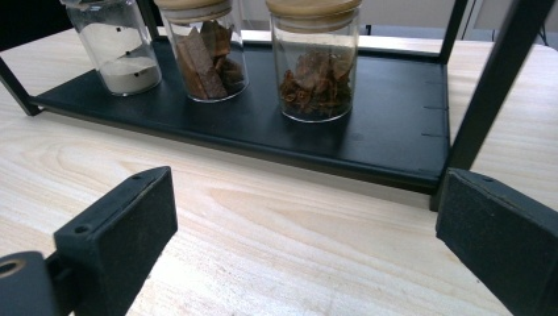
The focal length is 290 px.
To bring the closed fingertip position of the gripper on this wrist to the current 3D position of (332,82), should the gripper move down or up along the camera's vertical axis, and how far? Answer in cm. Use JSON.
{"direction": "up", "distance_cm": 6.3}

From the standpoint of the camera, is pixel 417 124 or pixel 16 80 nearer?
pixel 417 124

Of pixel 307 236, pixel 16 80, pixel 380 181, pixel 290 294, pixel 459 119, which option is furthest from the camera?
pixel 16 80

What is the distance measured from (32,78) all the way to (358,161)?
1.449ft

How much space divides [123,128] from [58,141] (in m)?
0.057

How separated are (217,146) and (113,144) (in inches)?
3.86

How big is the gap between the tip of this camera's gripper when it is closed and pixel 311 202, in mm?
73

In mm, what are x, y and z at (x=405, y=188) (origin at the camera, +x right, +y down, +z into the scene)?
(82, 20, 183)

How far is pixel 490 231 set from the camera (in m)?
0.073

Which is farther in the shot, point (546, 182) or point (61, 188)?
point (61, 188)

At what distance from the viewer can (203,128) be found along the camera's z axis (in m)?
0.237

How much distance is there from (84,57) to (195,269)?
43.0 cm

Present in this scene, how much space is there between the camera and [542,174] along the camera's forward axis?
0.185 m

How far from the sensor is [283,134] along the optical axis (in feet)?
0.727

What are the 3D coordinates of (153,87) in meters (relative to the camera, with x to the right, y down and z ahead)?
(-0.133, -0.075, 0.303)

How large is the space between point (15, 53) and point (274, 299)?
0.596 meters

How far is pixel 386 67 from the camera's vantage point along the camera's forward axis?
11.61 inches

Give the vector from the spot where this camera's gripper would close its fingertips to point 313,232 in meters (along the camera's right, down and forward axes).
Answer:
(0.011, 0.036, 0.051)

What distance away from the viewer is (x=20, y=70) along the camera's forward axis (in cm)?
40.6

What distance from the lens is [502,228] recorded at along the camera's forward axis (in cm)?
6.9

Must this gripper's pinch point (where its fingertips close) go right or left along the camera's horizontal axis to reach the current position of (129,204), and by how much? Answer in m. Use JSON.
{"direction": "left", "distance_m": 0.040}

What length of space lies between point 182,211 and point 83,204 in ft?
0.238

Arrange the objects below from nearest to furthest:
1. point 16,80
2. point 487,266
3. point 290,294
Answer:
point 487,266
point 290,294
point 16,80

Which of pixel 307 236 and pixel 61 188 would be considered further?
pixel 61 188

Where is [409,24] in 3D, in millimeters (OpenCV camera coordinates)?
(646, -658, 1397)

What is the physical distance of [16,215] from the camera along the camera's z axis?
0.191 meters

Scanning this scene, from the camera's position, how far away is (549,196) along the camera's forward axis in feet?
0.562
